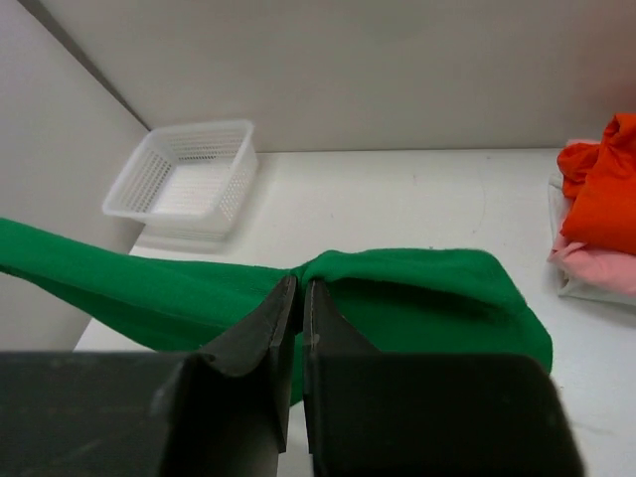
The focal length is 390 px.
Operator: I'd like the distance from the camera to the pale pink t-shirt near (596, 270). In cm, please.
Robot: 46.2 cm
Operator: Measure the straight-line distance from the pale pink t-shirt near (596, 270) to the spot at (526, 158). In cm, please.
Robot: 26.4 cm
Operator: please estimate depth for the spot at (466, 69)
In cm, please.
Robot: 57.9 cm
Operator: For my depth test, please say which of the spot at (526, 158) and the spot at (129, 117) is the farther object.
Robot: the spot at (129, 117)
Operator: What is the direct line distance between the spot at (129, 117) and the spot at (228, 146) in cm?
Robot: 25.1 cm
